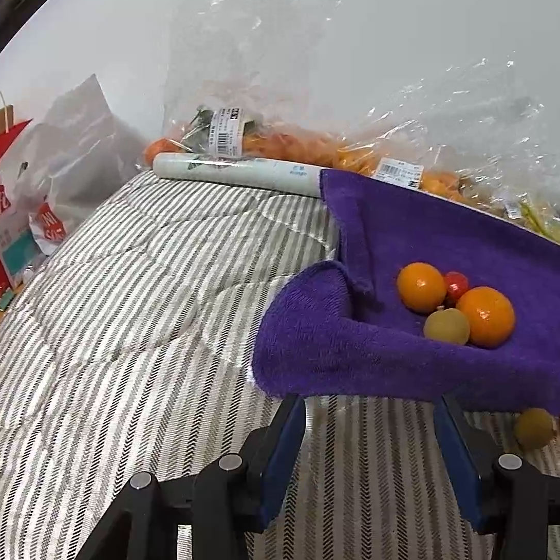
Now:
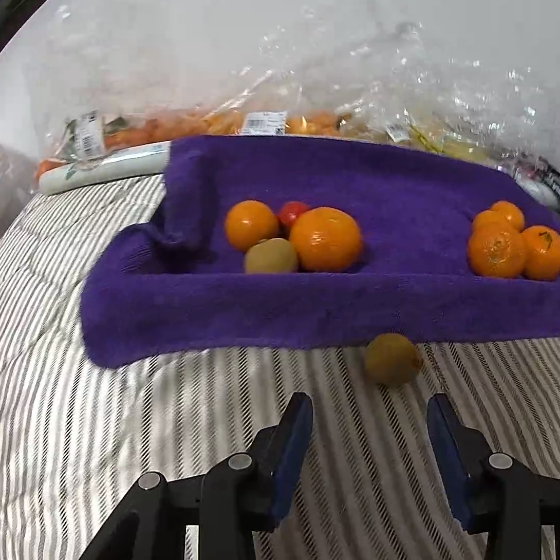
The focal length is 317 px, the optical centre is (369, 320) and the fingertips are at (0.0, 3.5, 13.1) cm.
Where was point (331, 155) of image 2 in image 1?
[465, 225]
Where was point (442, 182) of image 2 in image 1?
[550, 268]
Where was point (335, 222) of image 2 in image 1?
[498, 303]
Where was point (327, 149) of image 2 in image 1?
[464, 218]
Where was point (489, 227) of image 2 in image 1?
out of view
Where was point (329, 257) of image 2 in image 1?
[492, 334]
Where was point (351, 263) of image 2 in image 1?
[502, 341]
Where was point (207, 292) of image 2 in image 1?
[411, 351]
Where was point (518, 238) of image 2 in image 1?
out of view
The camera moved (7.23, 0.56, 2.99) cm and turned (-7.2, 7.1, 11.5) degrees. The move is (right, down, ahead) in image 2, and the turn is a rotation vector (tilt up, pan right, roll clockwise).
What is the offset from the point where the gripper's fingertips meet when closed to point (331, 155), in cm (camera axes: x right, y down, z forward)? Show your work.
Match in image 1: (465, 225)
Lens distortion: too large to triangulate
Estimated depth ≈ 26.8 cm
Right of the camera ≈ -3.6 cm
Down from the camera ≈ -15.6 cm
From the fingertips = (right, down, depth) - fingertips = (-3.6, -15.6, 26.8) - (0.0, 3.5, 13.1) = (-3.6, -19.1, 13.7) cm
Would closing now pinch that exact spot? no
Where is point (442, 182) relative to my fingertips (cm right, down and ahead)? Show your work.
Match in image 1: (550, 268)
Lens distortion: too large to triangulate
Estimated depth ≈ 30.6 cm
Right of the camera ≈ 7.8 cm
Down from the camera ≈ -14.7 cm
From the fingertips = (right, down, depth) - fingertips = (7.8, -14.7, 30.6) - (0.0, 3.5, 13.1) = (7.8, -18.2, 17.5) cm
Would closing now pinch that exact spot? no
